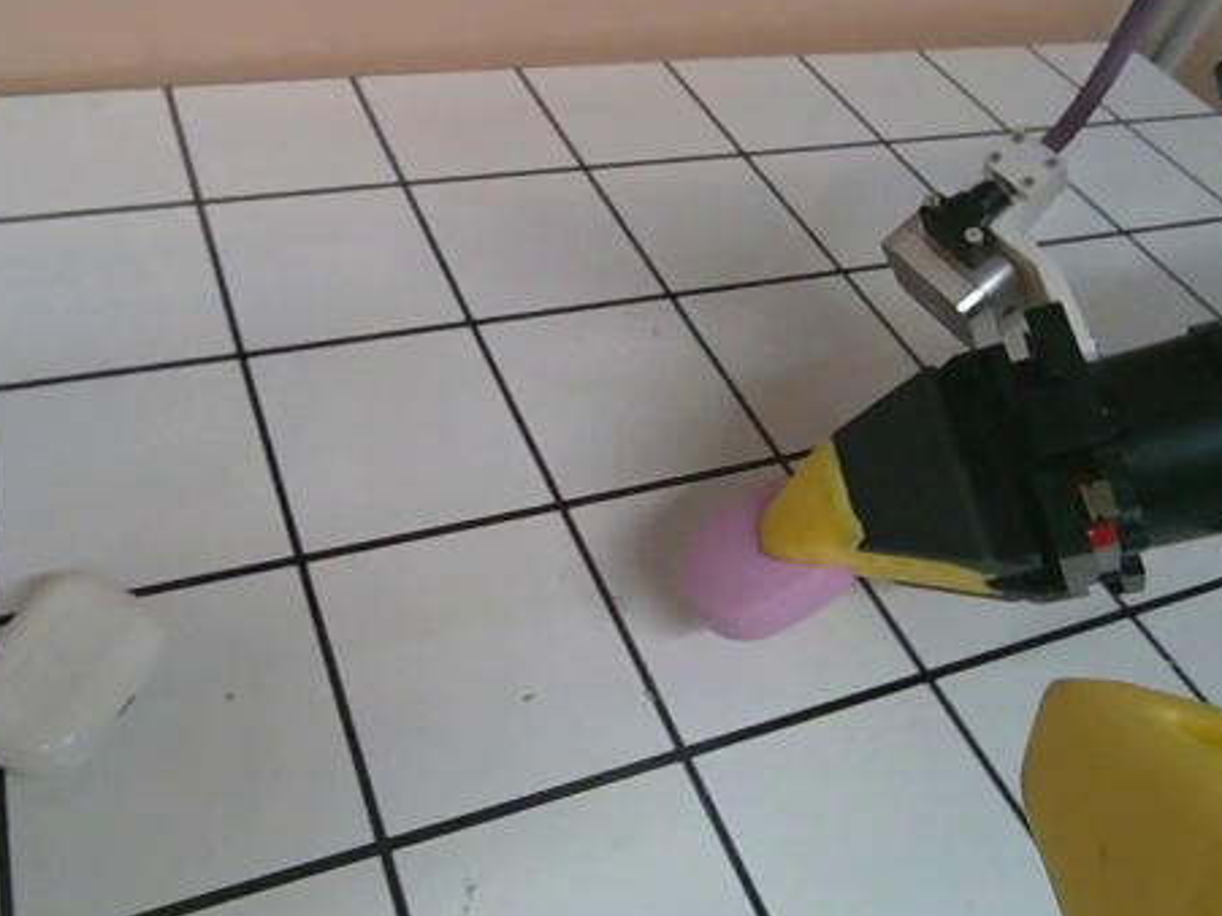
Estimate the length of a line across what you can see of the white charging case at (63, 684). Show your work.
Physical span: about 4.4 cm
Edges: (1, 630), (111, 726)
Span in pixels = sqrt((111 - 1)^2 + (726 - 630)^2) = 146 px
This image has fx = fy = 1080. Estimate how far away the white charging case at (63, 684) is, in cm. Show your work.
Distance = focal length * physical span / span in pixels = 1080 * 4.4 / 146 = 32.5 cm
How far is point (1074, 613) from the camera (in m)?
0.404
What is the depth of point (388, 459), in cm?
40.6
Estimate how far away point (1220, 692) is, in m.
0.389
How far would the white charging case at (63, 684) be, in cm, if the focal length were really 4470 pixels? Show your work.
Distance = focal length * physical span / span in pixels = 4470 * 4.4 / 146 = 134.7 cm
